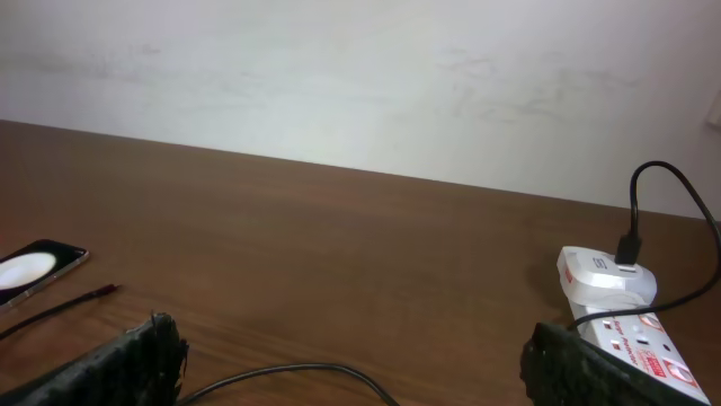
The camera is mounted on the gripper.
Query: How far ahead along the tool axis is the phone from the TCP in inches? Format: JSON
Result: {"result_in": 9.8}
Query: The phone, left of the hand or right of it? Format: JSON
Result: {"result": "left"}
